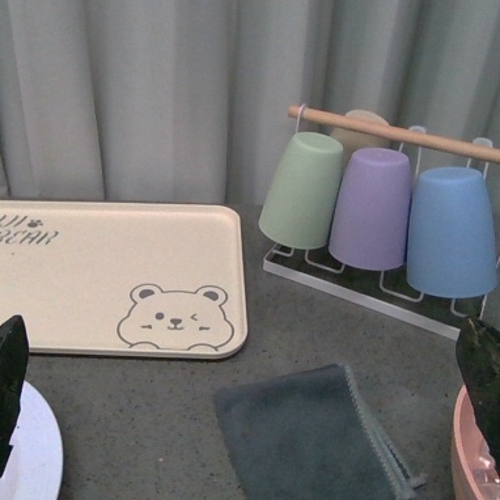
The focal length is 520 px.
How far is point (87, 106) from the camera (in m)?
0.680
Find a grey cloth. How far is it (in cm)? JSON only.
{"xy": [312, 457], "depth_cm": 38.8}
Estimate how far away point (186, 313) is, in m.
0.537
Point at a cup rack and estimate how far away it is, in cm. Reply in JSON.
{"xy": [381, 291], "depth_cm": 55.7}
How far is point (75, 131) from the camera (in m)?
0.695
